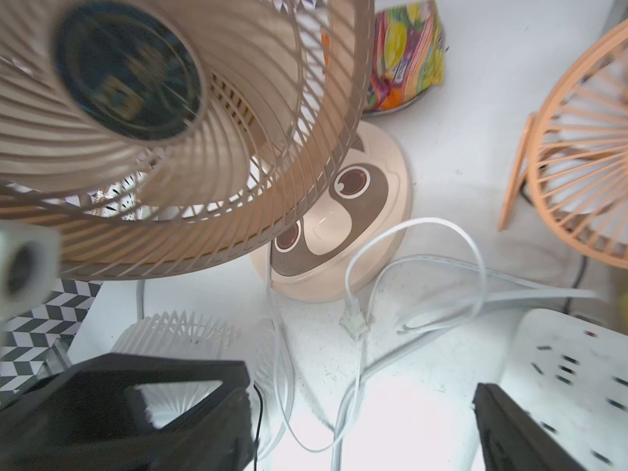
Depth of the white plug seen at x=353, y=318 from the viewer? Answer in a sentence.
From where the picture was taken, the white plug seen at x=353, y=318 is about 25.9 cm away.
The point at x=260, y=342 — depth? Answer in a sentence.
In this image, the depth of the point at x=260, y=342 is roughly 29.5 cm.
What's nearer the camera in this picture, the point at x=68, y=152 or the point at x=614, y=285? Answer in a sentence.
Depth-wise, of the point at x=68, y=152 and the point at x=614, y=285, the nearer is the point at x=68, y=152.
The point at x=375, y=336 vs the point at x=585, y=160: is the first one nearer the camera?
No
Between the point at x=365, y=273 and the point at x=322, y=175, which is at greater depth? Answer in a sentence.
Of the point at x=365, y=273 and the point at x=322, y=175, the more remote from the camera is the point at x=365, y=273.
